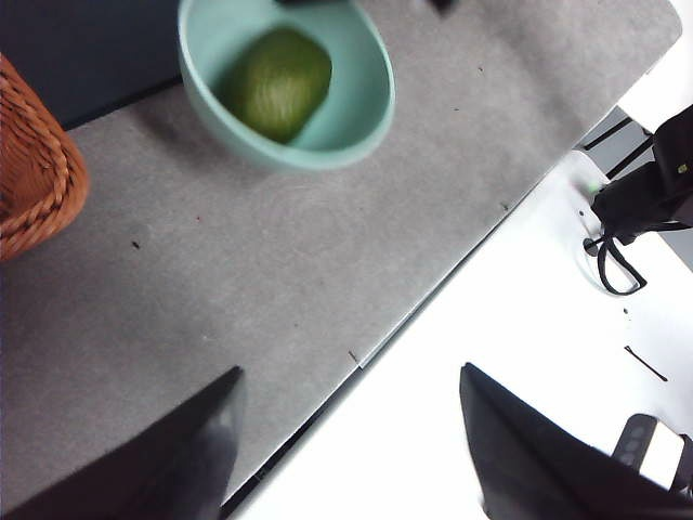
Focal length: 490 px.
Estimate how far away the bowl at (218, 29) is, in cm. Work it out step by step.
True size ≈ 13.4 cm
Edges: (184, 85), (393, 85)
Size in pixels = 393 − 184 = 209 px
Distance = focal length × true size / size in pixels = 490 × 13.4 / 209 = 31.4 cm
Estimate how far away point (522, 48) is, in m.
0.563
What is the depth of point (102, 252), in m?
0.295
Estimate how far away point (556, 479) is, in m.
0.074
